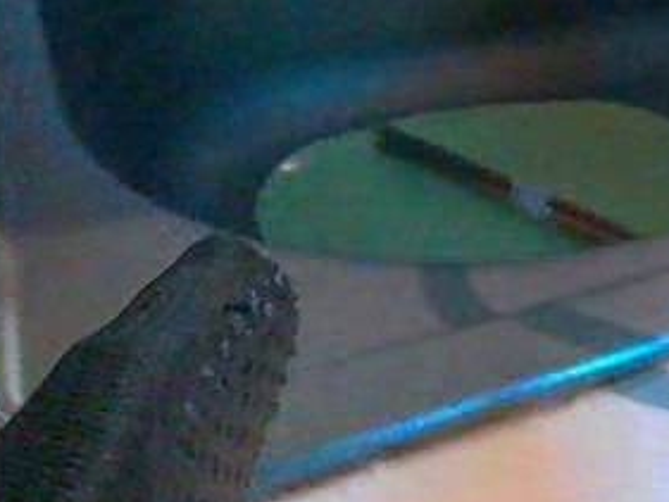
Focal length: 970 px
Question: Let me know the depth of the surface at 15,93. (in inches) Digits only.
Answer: 10.0

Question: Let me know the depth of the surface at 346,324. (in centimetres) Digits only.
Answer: 18.6

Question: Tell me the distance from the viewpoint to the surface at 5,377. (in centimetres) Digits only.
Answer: 18.4

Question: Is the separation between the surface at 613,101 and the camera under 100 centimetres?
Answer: Yes

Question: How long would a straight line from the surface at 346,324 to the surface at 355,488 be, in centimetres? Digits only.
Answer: 3.6

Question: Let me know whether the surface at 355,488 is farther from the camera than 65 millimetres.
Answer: Yes

